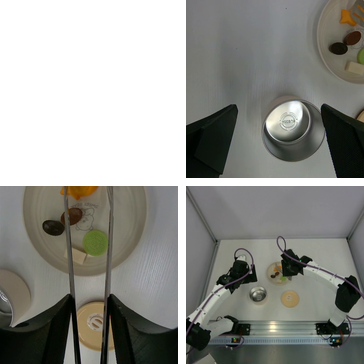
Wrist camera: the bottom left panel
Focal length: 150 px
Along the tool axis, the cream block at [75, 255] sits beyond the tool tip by 107 millimeters.
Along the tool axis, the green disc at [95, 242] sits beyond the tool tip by 120 millimeters.
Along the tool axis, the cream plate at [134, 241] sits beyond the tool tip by 111 millimeters.
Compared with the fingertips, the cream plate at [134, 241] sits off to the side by 70 millimeters to the right.
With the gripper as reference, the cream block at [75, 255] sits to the left.
